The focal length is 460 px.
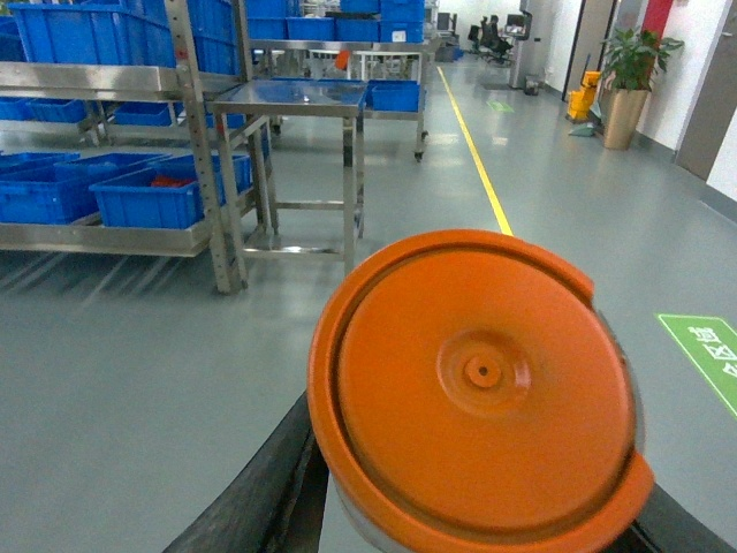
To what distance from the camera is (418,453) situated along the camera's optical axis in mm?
65

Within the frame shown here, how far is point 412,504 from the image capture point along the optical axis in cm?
6.3

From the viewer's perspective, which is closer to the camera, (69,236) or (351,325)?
(351,325)

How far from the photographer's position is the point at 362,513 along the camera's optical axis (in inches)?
2.54

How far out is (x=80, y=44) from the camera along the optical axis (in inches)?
54.75

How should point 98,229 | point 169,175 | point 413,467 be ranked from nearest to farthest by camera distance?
point 413,467
point 98,229
point 169,175

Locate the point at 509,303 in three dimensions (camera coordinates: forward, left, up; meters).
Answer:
(0.068, -0.019, -0.002)

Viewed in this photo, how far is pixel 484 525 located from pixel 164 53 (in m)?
1.923

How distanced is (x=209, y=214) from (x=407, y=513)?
73.97 inches

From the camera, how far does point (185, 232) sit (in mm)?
1702

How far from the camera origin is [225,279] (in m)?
1.955

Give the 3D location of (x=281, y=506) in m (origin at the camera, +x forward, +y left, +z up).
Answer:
(0.064, 0.013, -0.030)

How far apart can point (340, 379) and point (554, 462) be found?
3.2cm

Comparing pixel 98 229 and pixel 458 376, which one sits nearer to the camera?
pixel 458 376

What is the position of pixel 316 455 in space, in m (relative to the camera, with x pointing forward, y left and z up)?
(0.070, 0.009, -0.025)

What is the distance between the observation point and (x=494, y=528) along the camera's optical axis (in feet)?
0.205

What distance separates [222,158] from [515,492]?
6.075 ft

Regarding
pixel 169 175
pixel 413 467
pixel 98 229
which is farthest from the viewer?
pixel 169 175

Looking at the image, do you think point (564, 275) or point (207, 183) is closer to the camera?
point (564, 275)

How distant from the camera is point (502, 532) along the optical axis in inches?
2.45

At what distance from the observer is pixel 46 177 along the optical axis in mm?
2008

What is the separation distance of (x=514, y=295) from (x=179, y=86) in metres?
1.760
